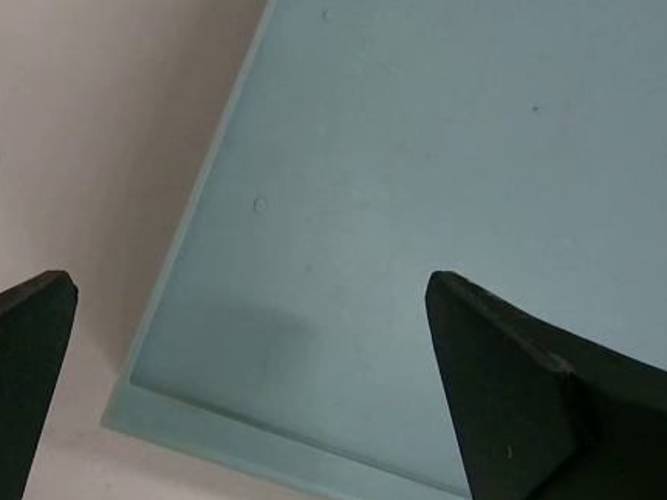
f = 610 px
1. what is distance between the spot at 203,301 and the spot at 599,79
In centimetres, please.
about 18.7 cm
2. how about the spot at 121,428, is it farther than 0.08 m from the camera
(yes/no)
yes
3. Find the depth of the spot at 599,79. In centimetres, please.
about 25.8 cm
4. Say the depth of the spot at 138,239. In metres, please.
about 0.350 m
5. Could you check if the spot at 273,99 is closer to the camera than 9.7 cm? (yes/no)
no
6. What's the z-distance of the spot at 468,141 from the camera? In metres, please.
about 0.236 m
